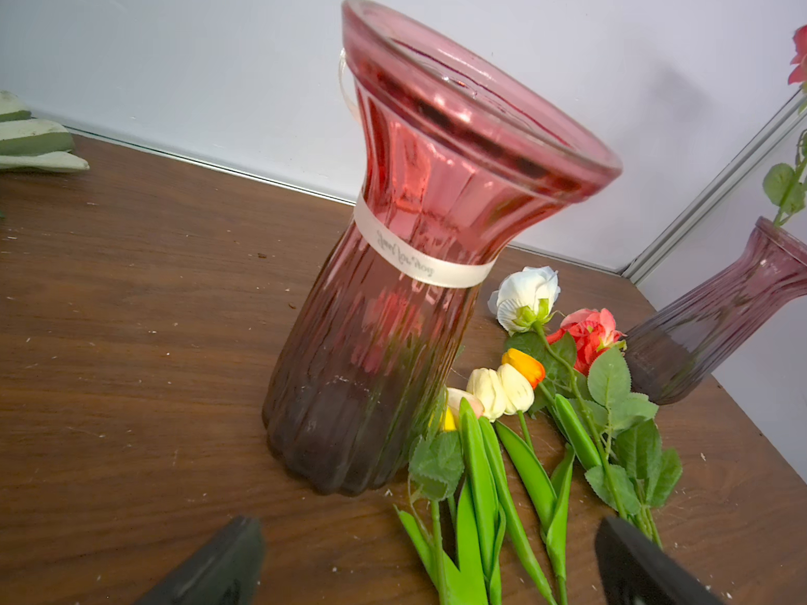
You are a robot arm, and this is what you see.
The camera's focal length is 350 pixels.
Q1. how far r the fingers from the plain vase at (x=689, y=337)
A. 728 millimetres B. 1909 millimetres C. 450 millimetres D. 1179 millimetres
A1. C. 450 millimetres

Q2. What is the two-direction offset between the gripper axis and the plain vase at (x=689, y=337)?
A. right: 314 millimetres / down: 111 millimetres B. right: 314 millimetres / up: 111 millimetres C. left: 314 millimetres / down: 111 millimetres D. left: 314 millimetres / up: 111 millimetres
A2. A. right: 314 millimetres / down: 111 millimetres

